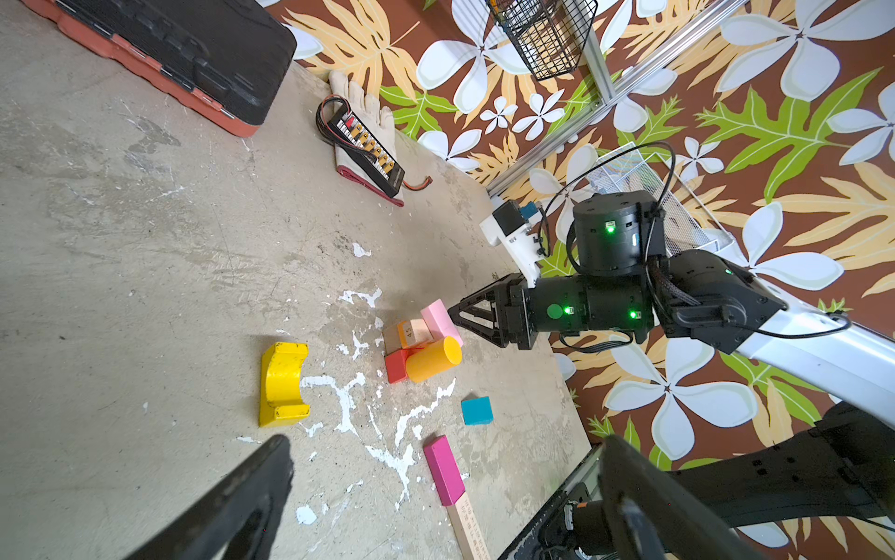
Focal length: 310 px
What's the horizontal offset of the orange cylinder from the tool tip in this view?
left by 0.003 m
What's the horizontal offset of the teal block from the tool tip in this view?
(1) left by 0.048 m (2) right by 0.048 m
(2) right by 0.048 m
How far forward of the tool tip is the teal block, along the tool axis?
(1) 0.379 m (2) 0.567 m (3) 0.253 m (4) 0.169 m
(3) 0.253 m
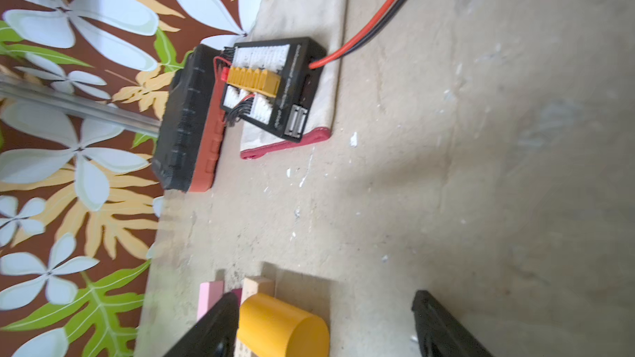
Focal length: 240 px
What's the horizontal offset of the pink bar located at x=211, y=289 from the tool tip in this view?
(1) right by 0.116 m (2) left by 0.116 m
(2) left by 0.116 m
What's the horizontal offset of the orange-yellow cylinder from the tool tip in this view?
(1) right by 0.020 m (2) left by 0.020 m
(2) left by 0.020 m
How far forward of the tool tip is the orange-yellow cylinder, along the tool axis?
0.010 m
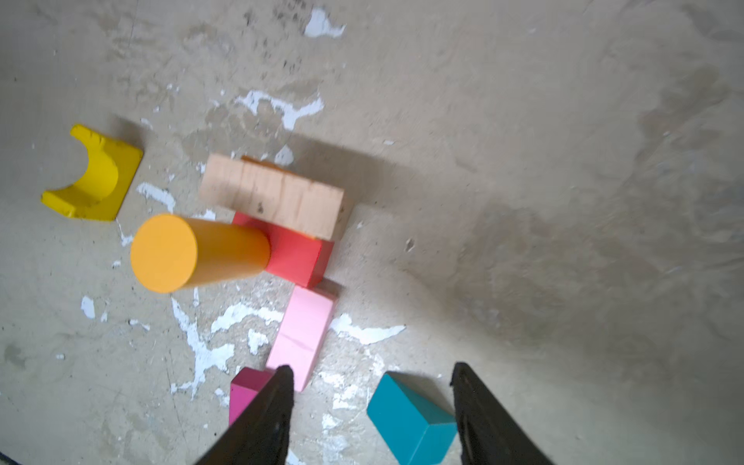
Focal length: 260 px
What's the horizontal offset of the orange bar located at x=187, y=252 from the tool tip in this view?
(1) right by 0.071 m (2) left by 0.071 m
(2) left by 0.071 m
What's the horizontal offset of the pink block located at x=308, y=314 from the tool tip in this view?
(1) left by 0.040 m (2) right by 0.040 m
(1) left by 0.040 m
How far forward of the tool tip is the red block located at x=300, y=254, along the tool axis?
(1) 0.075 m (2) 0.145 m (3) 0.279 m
(1) 0.075 m
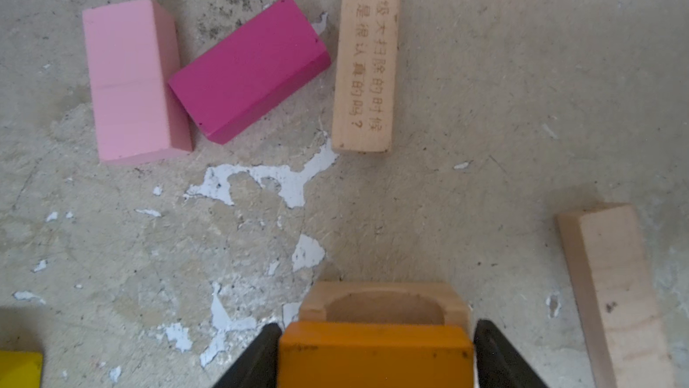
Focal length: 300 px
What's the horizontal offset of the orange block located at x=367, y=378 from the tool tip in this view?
left by 0.002 m
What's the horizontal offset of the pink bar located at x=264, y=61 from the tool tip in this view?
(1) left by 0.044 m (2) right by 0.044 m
(1) left by 0.044 m
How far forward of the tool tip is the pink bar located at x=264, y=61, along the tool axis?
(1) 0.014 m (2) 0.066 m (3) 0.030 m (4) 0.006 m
(2) 0.066 m
